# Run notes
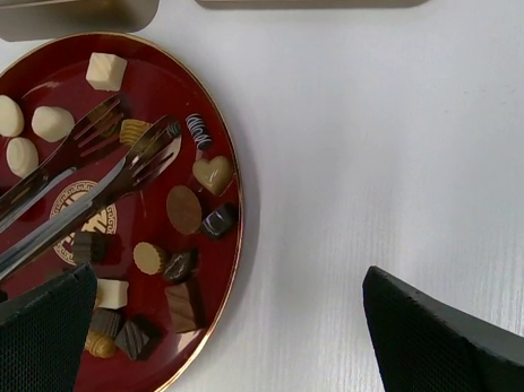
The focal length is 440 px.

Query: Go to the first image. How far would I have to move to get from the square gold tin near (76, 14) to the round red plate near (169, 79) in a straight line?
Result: My estimate is 0.089 metres.
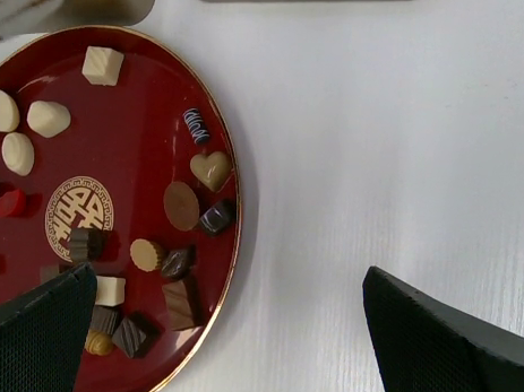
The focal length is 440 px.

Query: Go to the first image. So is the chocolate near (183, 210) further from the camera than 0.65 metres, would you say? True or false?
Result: False.
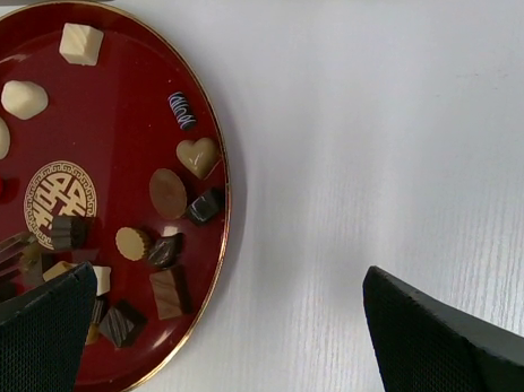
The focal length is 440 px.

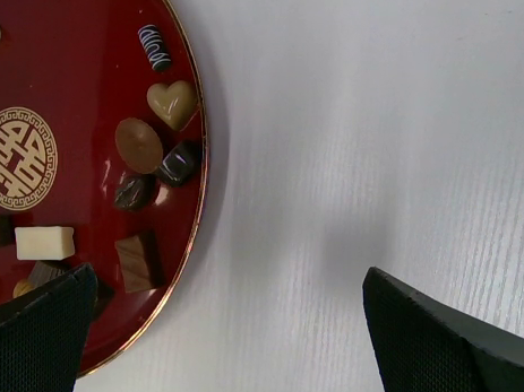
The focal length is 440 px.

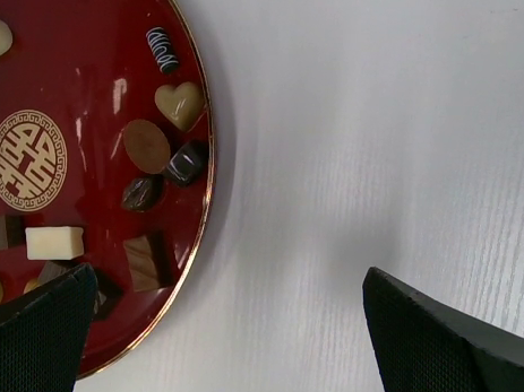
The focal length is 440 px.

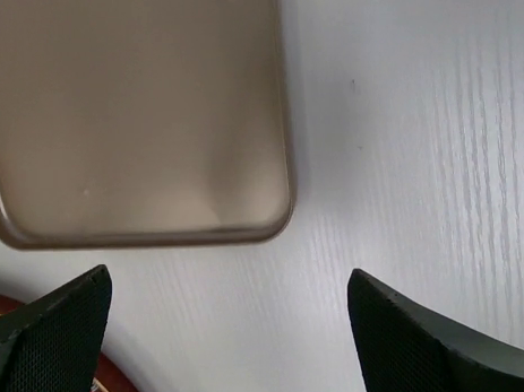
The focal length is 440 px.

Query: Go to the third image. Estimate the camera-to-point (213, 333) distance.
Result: Point (213, 333) sits about 0.299 metres away.
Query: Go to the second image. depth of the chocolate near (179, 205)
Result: It's roughly 0.302 metres from the lens.
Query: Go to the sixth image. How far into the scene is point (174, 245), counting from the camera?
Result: Somewhere near 0.244 metres.
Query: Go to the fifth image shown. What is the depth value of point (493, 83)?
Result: Close to 0.222 metres.
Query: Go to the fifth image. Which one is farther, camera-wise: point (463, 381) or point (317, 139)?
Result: Point (317, 139), I'd say.
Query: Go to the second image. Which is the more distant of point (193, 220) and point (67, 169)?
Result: Point (67, 169) is more distant.
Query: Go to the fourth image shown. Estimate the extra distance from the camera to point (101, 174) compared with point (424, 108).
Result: Close to 0.046 metres.
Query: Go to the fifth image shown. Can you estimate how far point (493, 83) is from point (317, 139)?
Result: That's roughly 0.088 metres.
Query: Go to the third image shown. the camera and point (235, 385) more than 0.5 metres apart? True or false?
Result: False.
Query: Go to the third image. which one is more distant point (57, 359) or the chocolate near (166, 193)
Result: The chocolate near (166, 193) is the more distant one.
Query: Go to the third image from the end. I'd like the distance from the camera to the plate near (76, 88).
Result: The depth is 0.281 metres.
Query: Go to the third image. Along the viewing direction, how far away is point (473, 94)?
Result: It's 0.269 metres away.
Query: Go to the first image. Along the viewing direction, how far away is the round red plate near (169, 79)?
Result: Maybe 0.344 metres.
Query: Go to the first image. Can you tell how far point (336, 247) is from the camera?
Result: Depth: 0.288 metres.
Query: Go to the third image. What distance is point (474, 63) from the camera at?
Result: Estimated at 0.270 metres.
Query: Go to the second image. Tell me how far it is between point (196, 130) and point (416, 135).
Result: ~0.146 metres
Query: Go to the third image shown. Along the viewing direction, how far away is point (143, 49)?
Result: Depth: 0.327 metres.
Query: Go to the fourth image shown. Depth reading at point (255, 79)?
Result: Approximately 0.253 metres.
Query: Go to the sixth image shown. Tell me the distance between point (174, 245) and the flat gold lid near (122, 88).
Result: The distance is about 0.087 metres.
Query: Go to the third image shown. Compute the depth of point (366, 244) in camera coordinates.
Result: It's roughly 0.277 metres from the lens.
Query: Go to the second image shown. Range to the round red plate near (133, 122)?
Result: The depth is 0.344 metres.
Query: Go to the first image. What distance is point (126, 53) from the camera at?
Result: Around 0.355 metres.
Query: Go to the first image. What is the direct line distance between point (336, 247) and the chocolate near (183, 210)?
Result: Close to 0.106 metres.
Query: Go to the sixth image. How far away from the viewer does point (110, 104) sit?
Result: The depth is 0.229 metres.
